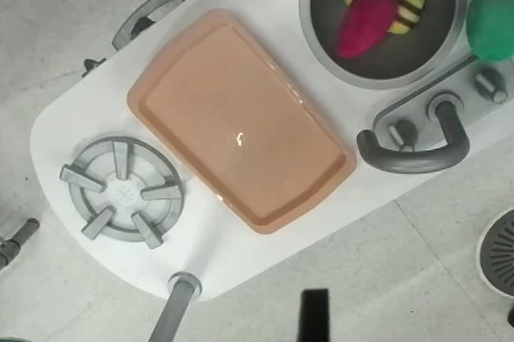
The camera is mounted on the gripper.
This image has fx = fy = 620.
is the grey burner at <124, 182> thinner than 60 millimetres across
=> no
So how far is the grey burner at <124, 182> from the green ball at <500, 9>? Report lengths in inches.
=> About 17.5 inches.
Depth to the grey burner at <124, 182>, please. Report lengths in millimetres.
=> The depth is 716 millimetres.
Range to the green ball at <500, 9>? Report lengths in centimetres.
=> Maybe 56.1 centimetres.
